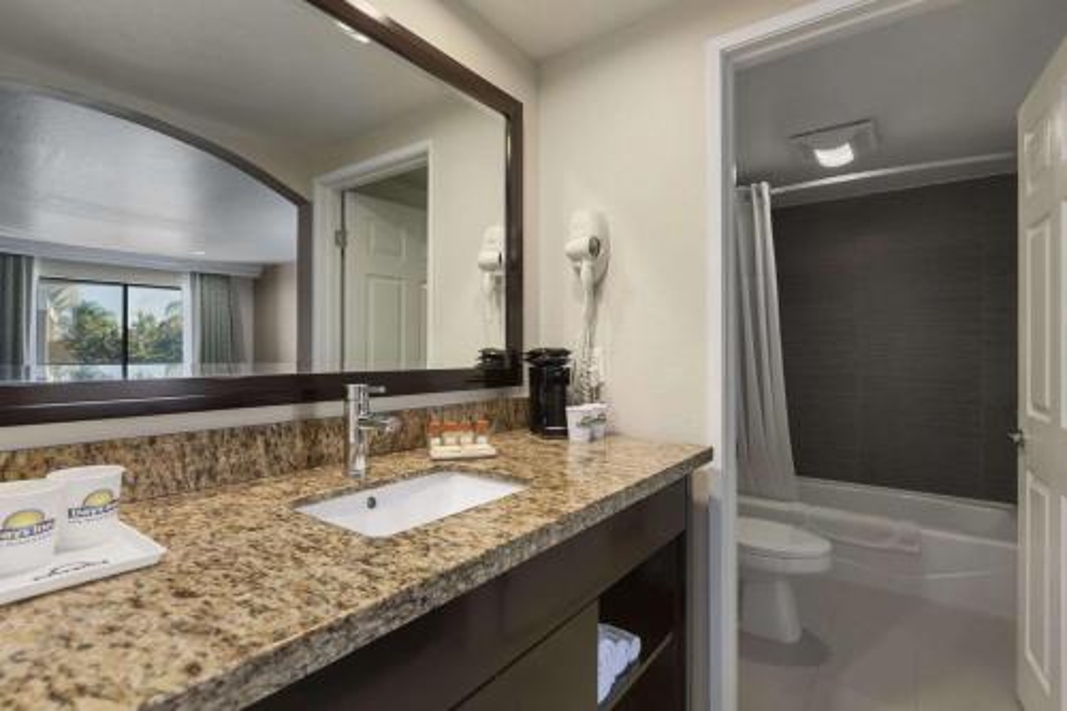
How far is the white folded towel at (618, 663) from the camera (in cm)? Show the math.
Endpoints: (602, 623), (602, 704)
Physical size ≈ 17.8 cm
Apparent size = 704 - 623 = 81 px
Focal length ≈ 530 px
Distance = focal length × physical size / apparent size = 530 × 17.8 / 81 = 116.5 cm
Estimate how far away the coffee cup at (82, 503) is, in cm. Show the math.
Endpoints: (86, 465), (86, 548)
Physical size ≈ 10.2 cm
Apparent size = 548 - 465 = 83 px
Distance = focal length × physical size / apparent size = 530 × 10.2 / 83 = 65.1 cm
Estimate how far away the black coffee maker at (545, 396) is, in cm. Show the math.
Endpoints: (548, 347), (548, 435)
Physical size ≈ 25.8 cm
Apparent size = 435 - 347 = 88 px
Distance = focal length × physical size / apparent size = 530 × 25.8 / 88 = 155.4 cm
